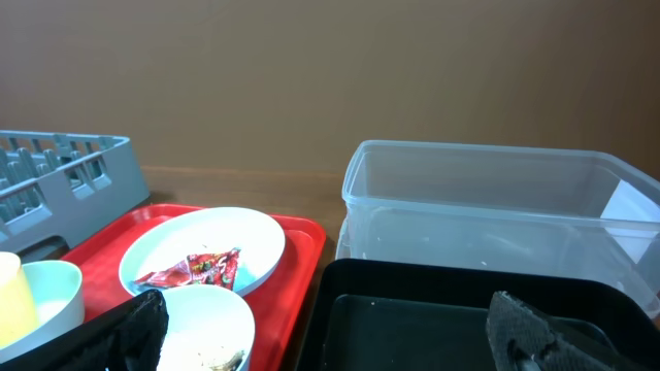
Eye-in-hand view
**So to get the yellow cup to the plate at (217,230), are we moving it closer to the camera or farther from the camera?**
Farther

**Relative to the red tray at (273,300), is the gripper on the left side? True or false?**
False

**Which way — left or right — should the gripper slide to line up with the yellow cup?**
Left

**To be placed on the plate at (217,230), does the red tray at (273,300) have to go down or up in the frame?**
Up

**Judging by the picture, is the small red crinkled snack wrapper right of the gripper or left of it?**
Left

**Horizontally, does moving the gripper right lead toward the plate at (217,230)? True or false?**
False

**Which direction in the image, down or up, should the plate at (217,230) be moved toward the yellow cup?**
Down

